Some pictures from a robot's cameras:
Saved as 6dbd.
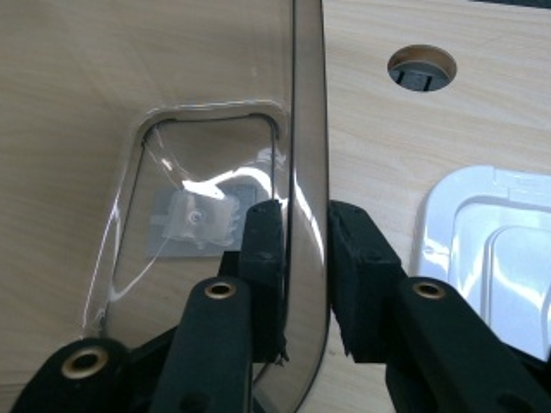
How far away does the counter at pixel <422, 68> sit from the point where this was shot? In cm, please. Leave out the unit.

30.0

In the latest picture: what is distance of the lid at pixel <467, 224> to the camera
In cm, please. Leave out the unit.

21.6

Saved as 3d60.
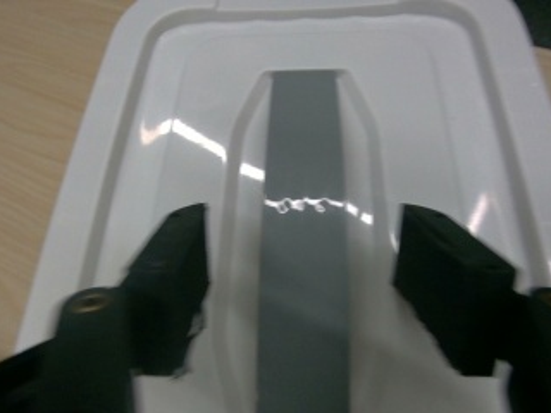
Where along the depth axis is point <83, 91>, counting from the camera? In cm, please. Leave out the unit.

32.3

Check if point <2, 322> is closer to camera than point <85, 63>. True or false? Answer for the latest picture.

True.

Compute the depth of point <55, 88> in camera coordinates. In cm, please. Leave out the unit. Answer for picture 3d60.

32.7

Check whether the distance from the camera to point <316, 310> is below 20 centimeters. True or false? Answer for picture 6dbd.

True.

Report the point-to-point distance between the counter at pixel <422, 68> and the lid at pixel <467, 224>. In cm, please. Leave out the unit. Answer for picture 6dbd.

14.8

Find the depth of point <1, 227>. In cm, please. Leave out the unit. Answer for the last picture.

27.7

